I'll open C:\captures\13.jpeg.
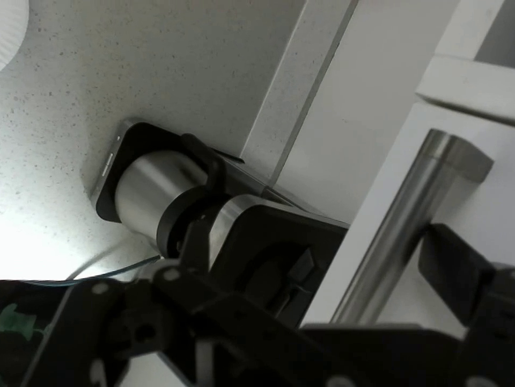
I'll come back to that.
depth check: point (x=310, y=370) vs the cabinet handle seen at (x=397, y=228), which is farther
cabinet handle seen at (x=397, y=228)

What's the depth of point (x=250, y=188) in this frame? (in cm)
58.3

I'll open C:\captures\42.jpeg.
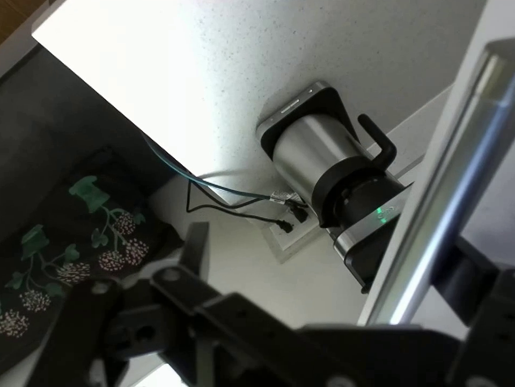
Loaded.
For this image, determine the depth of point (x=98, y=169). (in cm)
105.5

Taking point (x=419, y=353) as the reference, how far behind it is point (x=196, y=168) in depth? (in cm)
67.1

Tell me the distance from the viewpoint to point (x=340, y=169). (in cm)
63.5

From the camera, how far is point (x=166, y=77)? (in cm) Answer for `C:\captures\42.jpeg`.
62.0

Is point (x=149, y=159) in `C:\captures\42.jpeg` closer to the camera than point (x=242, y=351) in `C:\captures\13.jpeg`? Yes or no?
No

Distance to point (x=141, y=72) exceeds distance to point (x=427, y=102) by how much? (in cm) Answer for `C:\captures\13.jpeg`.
40.7

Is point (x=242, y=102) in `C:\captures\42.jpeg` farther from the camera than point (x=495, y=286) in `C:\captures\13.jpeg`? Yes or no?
Yes

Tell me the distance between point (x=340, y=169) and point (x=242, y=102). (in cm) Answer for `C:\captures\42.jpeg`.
21.6

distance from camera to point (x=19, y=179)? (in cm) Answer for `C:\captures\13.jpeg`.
55.8

